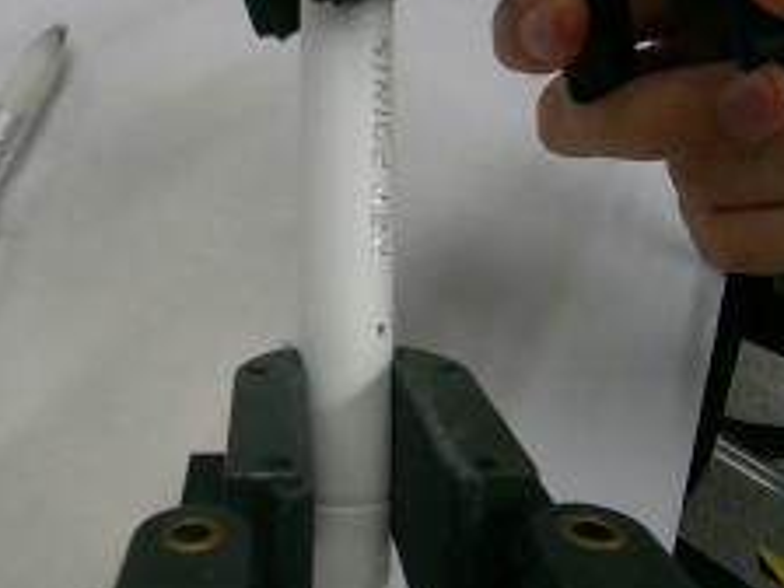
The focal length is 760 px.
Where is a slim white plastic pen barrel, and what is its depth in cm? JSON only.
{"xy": [348, 341], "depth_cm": 8.6}
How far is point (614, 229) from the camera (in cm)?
28.2
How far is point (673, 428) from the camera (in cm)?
22.6
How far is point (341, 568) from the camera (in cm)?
8.7
